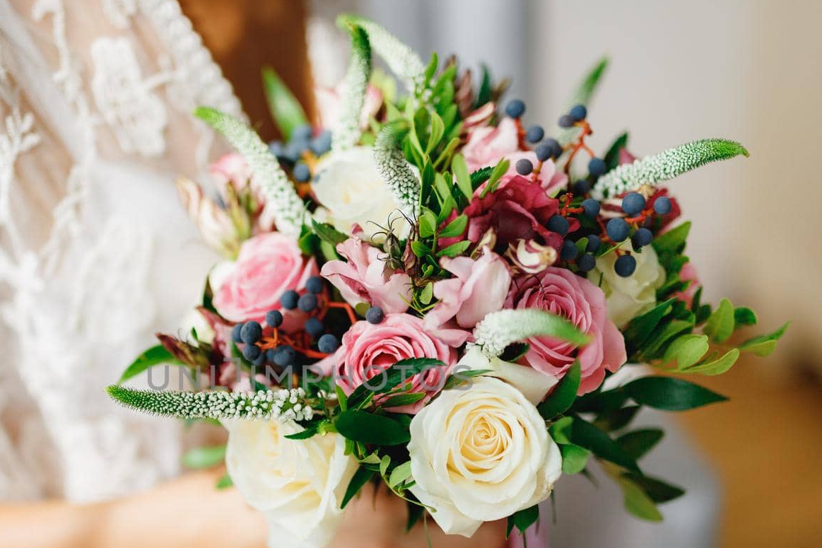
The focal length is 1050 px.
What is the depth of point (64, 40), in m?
0.554
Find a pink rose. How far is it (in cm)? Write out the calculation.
Position in the image: (388, 353)
Opposite edges: (316, 365), (456, 353)
Size in pixels = sqrt((456 - 316)**2 + (365 - 353)**2) = 141 px
Real size ~ 5.5 cm
Depth = focal length * real size / size in pixels = 1050 * 5.5 / 141 = 41.0 cm
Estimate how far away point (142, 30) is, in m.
0.587
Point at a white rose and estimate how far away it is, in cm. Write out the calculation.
Position in the image: (480, 455)
Opposite edges: (425, 504), (533, 406)
Size in pixels = sqrt((533 - 425)**2 + (504 - 406)**2) = 146 px
Real size ~ 5.7 cm
Depth = focal length * real size / size in pixels = 1050 * 5.7 / 146 = 41.0 cm
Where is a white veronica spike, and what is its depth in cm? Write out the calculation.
Position in the image: (353, 91)
Opposite edges: (344, 149), (362, 29)
Size in pixels = sqrt((362 - 344)**2 + (149 - 29)**2) = 121 px
Real size ~ 5.6 cm
Depth = focal length * real size / size in pixels = 1050 * 5.6 / 121 = 48.6 cm
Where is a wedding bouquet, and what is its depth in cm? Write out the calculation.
Position in the image: (440, 306)
Opposite edges: (124, 374), (784, 329)
Size in pixels = sqrt((784 - 124)**2 + (374 - 329)**2) = 662 px
Real size ~ 27.9 cm
Depth = focal length * real size / size in pixels = 1050 * 27.9 / 662 = 44.3 cm
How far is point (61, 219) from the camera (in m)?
0.561
